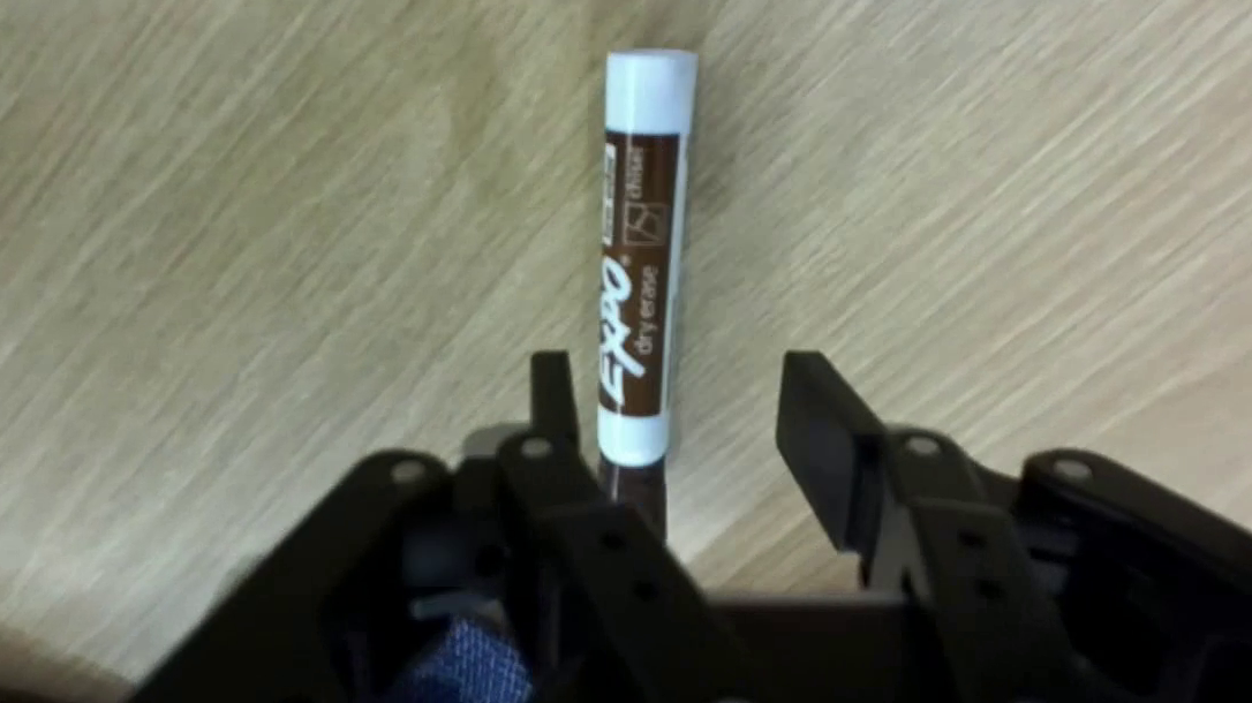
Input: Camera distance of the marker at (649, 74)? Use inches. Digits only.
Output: 6.7
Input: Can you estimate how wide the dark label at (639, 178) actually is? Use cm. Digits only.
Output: 1.5
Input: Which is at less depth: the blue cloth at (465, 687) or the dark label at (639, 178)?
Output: dark label
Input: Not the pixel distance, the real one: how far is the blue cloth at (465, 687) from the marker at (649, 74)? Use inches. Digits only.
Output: 6.8
